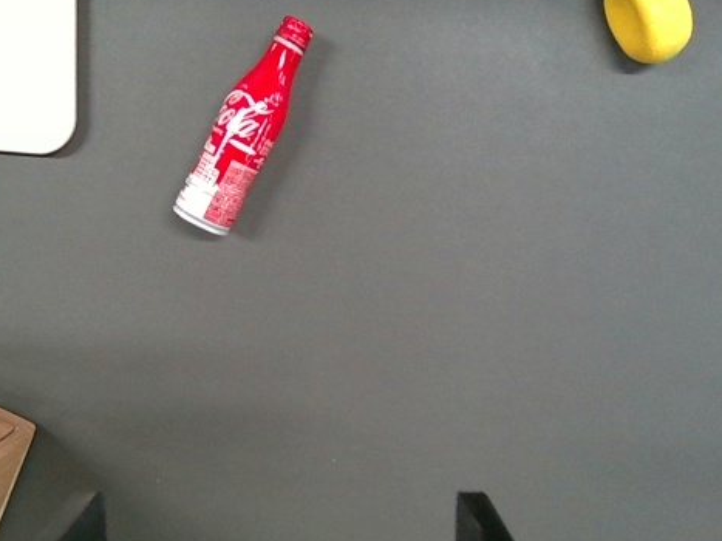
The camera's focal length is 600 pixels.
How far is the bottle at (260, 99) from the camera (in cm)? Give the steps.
True span ≈ 18.5 cm
Edges: (198, 224), (299, 21)
Span in pixels = √((299 − 198)² + (224 − 21)²) = 227 px
Depth = focal length × true span ÷ span in pixels = 600 × 18.5 ÷ 227 = 48.9 cm
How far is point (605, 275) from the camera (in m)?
0.543
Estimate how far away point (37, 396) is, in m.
0.588
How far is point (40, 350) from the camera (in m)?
0.578
